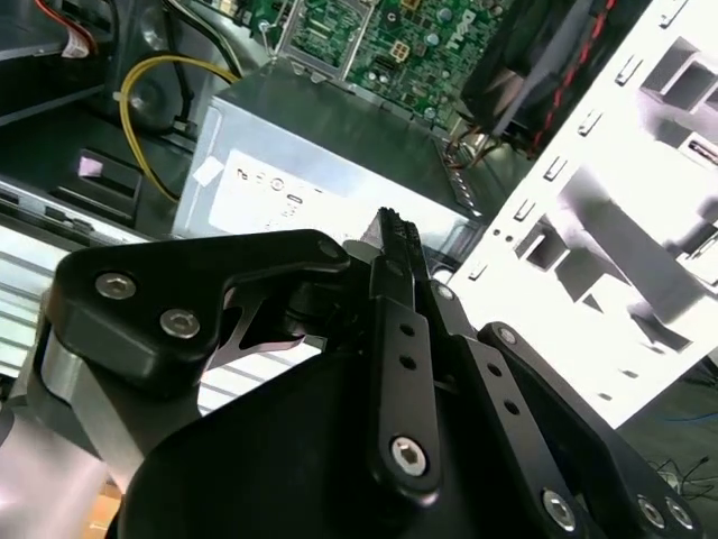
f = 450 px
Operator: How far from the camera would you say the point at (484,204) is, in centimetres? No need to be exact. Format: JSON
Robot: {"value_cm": 25}
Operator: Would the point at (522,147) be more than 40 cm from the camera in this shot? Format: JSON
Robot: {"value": false}
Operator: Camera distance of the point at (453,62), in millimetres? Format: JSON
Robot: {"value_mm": 313}
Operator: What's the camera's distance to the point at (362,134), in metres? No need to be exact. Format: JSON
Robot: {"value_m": 0.26}
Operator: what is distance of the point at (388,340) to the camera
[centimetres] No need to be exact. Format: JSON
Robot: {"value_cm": 9}
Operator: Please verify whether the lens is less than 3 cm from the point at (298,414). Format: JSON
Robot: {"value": false}
